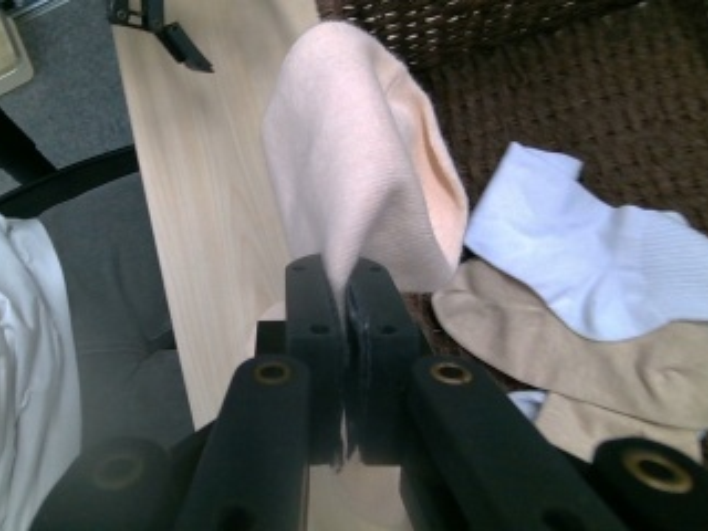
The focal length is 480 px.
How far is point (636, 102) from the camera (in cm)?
32.1
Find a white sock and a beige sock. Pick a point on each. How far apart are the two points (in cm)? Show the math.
White sock: pixel (622, 271), depth ≈ 28.7 cm
Beige sock: pixel (662, 377), depth ≈ 26.0 cm
Gap across the image ≈ 5.8 cm
Depth gap = 28.7 − 26.0 = 2.7 cm
Total distance = √(gap across the image² + depth gap²) = √(5.8² + 2.7²) = 6.4 cm
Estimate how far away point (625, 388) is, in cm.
26.8
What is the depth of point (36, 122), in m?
1.235
